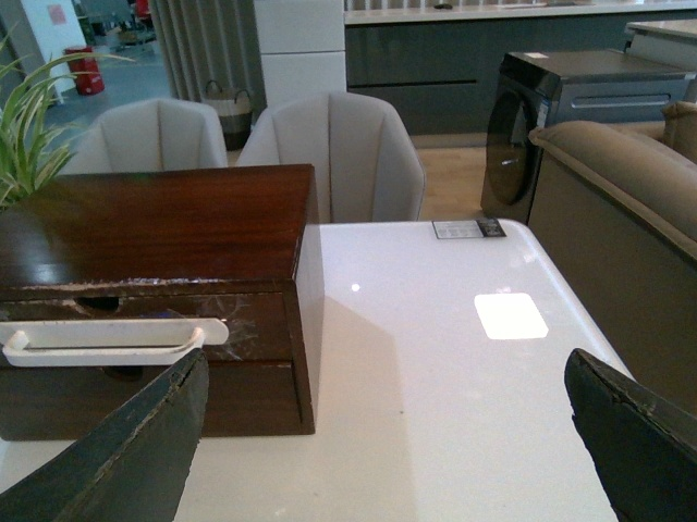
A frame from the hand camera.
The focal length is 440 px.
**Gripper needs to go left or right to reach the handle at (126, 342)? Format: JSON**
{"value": "left"}

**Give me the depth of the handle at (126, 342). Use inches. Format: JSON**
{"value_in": 15.1}

